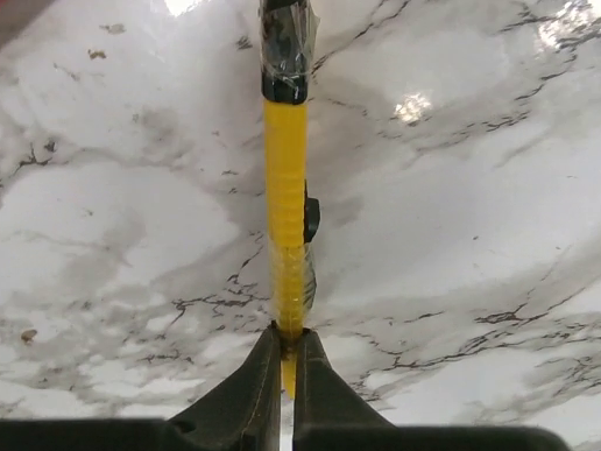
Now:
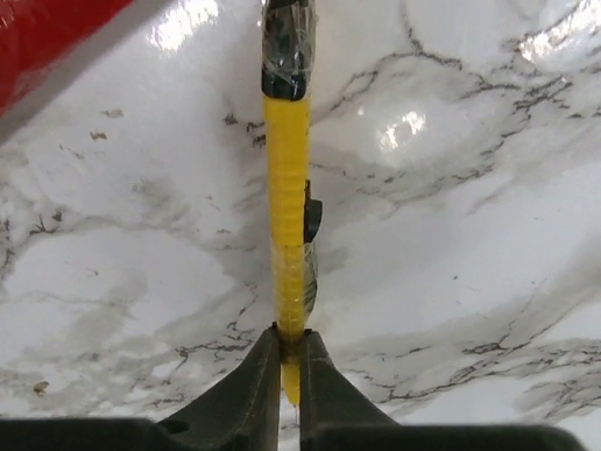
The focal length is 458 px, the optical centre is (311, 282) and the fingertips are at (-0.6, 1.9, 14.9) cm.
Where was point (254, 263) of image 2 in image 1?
[261, 211]
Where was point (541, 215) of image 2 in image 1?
[574, 172]
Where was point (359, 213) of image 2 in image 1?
[377, 160]
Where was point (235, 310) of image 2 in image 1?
[238, 262]
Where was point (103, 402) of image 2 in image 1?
[94, 355]
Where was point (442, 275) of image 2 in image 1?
[461, 235]
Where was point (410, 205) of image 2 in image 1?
[434, 154]
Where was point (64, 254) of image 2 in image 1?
[57, 190]
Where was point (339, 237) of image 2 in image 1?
[354, 185]
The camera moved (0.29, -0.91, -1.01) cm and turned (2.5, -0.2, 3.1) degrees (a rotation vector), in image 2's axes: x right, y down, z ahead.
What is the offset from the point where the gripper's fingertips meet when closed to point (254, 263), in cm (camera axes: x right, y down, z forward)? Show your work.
Same point in image 1: (261, 211)
Lens distortion: small
Without the rotation = (261, 211) rotated by (-2.5, 0.2, -3.1) degrees = (260, 234)
Parallax in y = 234 − 263 = -29 px
Pixels from centre = 234 − 282 = -48 px
Depth = (focal length × move down − pixels from centre × move ahead) ÷ parallax = (458 × (-0.91) − (-48) × (-1.01)) ÷ (-29) = (-416.78 − 48.48) ÷ (-29) = -465.26 ÷ (-29) = 16.0 cm
Right of the camera = (x − centre x) × depth ÷ focal length = (254 − 311) × 16.0 ÷ 458 = -2.0 cm
Down from the camera = (y − centre y) × depth ÷ focal length = (263 − 282) × 16.0 ÷ 458 = -0.7 cm
From the fingertips = (right, down, depth) − fingertips = (-2.0, -0.7, 16.0) − (-0.6, 1.9, 14.9) = (-1.4, -2.6, 1.1) cm
Between the fingers? no
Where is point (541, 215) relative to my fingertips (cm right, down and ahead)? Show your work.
Same point in image 1: (574, 172)
Lens distortion: small
Without the rotation = (574, 172) rotated by (-2.5, 0.2, -3.1) degrees = (568, 179)
Parallax in y = 179 − 215 = -36 px
Pixels from centre = 179 − 282 = -103 px
Depth = (focal length × move down − pixels from centre × move ahead) ÷ parallax = (458 × (-0.91) − (-103) × (-1.01)) ÷ (-36) = (-416.78 − 104.03) ÷ (-36) = -520.81 ÷ (-36) = 14.5 cm
Right of the camera = (x − centre x) × depth ÷ focal length = (541 − 311) × 14.5 ÷ 458 = 7.3 cm
Down from the camera = (y − centre y) × depth ÷ focal length = (215 − 282) × 14.5 ÷ 458 = -2.1 cm
From the fingertips = (right, down, depth) − fingertips = (7.3, -2.1, 14.5) − (-0.6, 1.9, 14.9) = (7.9, -4.0, -0.4) cm
Between the fingers? no
